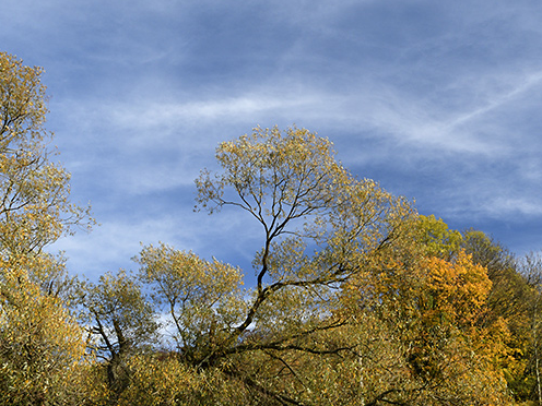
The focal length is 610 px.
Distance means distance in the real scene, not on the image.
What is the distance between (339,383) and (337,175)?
22.8 ft

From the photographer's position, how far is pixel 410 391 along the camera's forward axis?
704 inches

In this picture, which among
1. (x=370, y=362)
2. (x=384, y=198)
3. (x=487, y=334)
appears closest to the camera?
(x=370, y=362)

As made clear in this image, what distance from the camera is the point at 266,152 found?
20.8 m

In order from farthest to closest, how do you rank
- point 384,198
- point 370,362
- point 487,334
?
point 487,334 > point 384,198 > point 370,362

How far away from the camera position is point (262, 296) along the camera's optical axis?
66.1ft

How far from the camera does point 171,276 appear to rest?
21046mm

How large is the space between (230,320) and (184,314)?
1.54 m

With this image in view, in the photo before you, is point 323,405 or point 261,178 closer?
point 323,405

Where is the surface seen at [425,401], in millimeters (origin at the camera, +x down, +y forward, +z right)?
(5892, 18243, 4588)

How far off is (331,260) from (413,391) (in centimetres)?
481

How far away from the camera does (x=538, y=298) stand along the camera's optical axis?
1749 inches

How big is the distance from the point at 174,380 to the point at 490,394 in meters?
9.81

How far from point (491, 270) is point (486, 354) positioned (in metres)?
15.2

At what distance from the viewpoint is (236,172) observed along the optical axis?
2082 cm

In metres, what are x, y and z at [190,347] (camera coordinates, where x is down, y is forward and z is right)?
(4.77, 20.12, -2.63)

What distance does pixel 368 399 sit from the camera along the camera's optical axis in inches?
699

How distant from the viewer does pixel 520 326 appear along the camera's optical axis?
41.8m

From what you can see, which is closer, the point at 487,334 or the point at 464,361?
the point at 464,361

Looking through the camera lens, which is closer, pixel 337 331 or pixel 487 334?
pixel 337 331

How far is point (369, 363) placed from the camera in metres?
17.5

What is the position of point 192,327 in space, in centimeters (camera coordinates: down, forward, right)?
(410, 2003, -255)

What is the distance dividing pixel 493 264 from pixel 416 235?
26955mm
